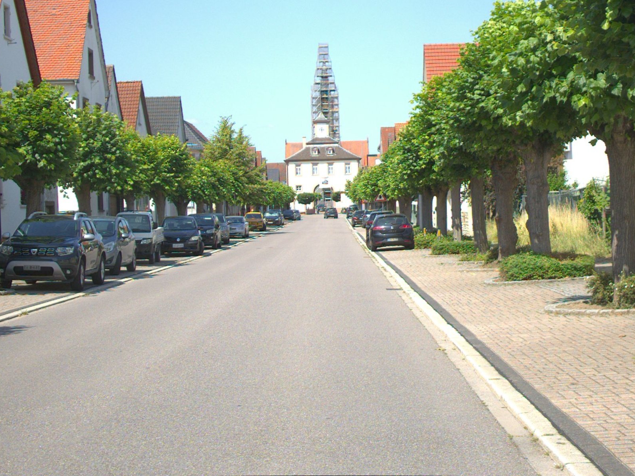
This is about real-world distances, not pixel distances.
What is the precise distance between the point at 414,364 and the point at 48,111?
21.4 metres

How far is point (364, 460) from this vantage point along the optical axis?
8231 millimetres

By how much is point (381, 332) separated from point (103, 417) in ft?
24.3

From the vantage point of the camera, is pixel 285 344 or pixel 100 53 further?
pixel 100 53

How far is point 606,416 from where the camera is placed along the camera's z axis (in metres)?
9.66

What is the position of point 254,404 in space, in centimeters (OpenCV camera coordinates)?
(-49, 128, 1057)

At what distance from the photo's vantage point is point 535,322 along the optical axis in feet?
57.7

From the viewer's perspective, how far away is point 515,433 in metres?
9.34

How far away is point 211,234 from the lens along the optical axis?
53.7 meters

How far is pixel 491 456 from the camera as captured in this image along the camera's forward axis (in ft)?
27.6

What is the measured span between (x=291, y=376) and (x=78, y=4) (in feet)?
167

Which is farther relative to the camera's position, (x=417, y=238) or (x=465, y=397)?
(x=417, y=238)

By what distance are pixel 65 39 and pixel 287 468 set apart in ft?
176

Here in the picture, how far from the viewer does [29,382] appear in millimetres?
12208

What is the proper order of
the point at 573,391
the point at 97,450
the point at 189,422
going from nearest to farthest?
the point at 97,450
the point at 189,422
the point at 573,391

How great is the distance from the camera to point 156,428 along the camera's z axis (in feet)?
30.8

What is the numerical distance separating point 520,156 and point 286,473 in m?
23.8

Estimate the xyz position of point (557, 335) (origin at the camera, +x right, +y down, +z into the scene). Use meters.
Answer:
(2.77, 1.12, 15.71)

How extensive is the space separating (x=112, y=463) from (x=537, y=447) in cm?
277

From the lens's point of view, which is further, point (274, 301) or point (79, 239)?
point (79, 239)

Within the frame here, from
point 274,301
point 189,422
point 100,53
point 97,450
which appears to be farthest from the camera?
point 100,53

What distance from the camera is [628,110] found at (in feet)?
55.7

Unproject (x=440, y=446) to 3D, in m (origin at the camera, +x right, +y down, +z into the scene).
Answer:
(0.79, 1.33, 8.77)
